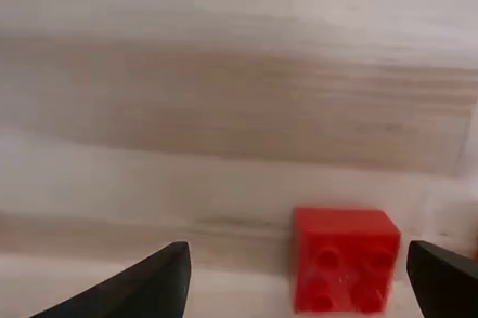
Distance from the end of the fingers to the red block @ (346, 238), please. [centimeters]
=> 1.4 cm
